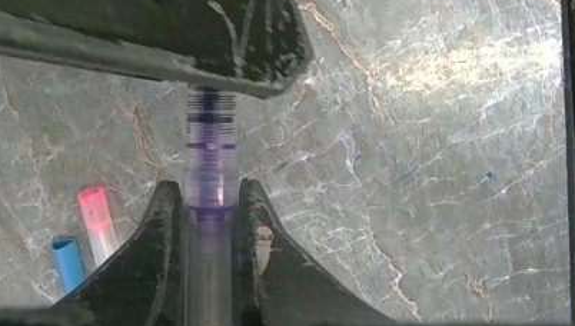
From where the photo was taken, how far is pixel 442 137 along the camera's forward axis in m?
0.29

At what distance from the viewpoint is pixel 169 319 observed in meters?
0.07

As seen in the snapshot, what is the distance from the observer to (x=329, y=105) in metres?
0.28

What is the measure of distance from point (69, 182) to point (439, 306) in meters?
0.19

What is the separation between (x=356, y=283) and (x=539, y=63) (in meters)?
0.13

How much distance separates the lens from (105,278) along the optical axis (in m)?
0.09

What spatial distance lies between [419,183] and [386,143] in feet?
0.08

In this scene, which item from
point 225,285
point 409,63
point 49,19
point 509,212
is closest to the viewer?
point 49,19

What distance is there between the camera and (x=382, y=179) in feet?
0.96

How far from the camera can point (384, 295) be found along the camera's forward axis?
314 mm

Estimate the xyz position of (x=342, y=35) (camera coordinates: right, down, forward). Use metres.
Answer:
(0.024, -0.057, 0.272)

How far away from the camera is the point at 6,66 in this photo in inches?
10.82

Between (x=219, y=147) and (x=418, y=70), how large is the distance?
17.8 centimetres

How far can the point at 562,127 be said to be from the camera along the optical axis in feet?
0.94

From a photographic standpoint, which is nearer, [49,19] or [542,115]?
[49,19]

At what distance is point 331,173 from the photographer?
29.3cm

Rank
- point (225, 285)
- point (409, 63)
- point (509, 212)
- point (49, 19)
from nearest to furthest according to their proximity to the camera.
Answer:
point (49, 19) → point (225, 285) → point (409, 63) → point (509, 212)

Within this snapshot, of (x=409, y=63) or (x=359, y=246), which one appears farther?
(x=359, y=246)

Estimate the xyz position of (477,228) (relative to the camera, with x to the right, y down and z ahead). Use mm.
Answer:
(87, 30, 303)

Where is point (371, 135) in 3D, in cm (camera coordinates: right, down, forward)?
(3.7, -1.3, 28.7)

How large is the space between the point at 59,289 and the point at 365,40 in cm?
19.6

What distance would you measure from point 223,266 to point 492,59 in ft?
0.67

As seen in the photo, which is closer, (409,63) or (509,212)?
(409,63)
